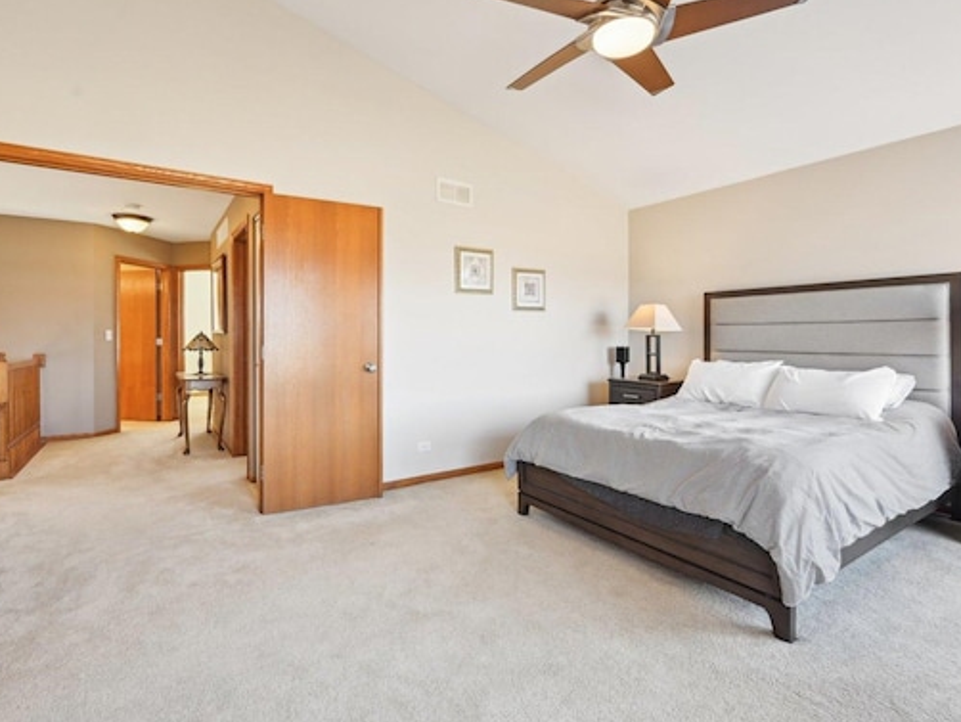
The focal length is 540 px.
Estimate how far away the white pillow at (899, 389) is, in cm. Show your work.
Edges: (903, 372), (889, 410)
True size ≈ 25.1 cm
Apparent size = √((903 − 889)² + (410 − 372)²) = 40 px
Distance from the camera = focal length × true size / apparent size = 540 × 25.1 / 40 = 338.9 cm
